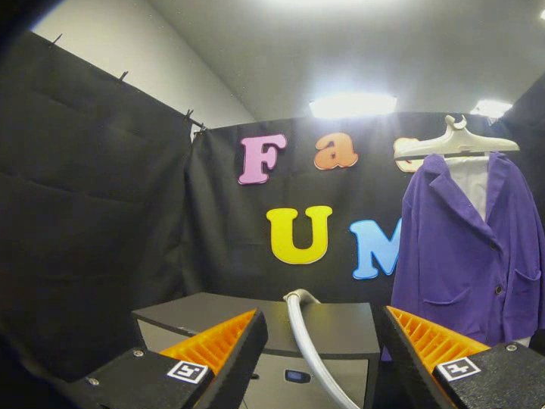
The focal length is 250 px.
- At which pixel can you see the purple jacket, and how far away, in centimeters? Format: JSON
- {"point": [469, 257], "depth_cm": 41.2}
